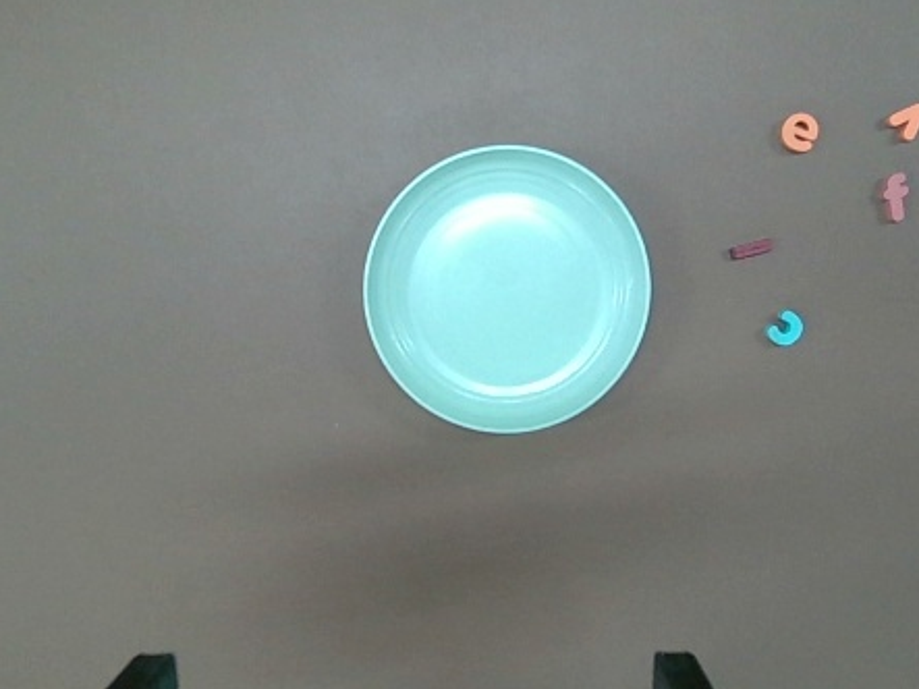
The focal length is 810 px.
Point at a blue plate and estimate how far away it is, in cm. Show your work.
Location: (507, 264)
Opposite edges: (405, 391), (609, 187)
Size in pixels = sqrt((609 - 405)**2 + (391 - 187)**2) = 288 px
Real size ~ 19.8 cm
Depth = focal length * real size / size in pixels = 810 * 19.8 / 288 = 55.7 cm
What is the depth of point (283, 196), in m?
0.57
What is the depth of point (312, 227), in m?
0.57
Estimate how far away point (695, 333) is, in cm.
58.3
